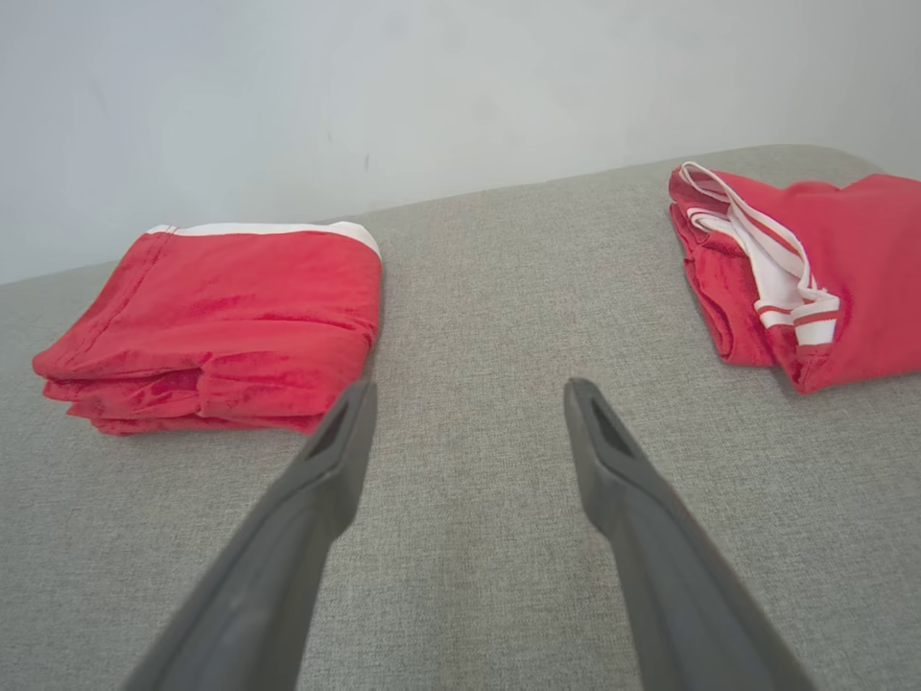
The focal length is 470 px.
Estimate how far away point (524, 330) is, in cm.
26.6
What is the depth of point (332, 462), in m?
0.085
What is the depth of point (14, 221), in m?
0.601
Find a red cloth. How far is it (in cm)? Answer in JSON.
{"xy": [219, 342], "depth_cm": 22.2}
